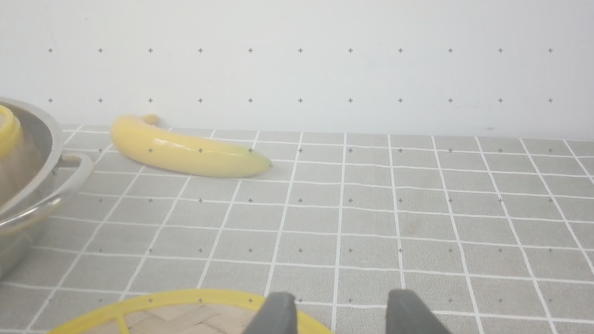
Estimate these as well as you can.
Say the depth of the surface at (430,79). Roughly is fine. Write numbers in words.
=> five hundred twenty-six millimetres
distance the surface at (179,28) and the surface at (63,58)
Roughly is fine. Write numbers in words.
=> one hundred twenty-eight millimetres
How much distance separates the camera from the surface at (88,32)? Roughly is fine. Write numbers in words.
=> five hundred thirty-six millimetres
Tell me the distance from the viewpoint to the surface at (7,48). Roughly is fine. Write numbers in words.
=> five hundred fifty-six millimetres
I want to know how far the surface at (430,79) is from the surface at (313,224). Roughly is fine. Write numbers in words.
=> two hundred ten millimetres
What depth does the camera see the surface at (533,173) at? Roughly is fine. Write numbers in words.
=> four hundred eighty-six millimetres
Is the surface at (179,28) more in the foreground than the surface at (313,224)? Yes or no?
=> no
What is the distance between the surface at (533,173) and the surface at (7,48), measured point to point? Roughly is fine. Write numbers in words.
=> five hundred thirty-one millimetres
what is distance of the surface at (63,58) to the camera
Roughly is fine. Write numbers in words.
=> five hundred fifty-four millimetres
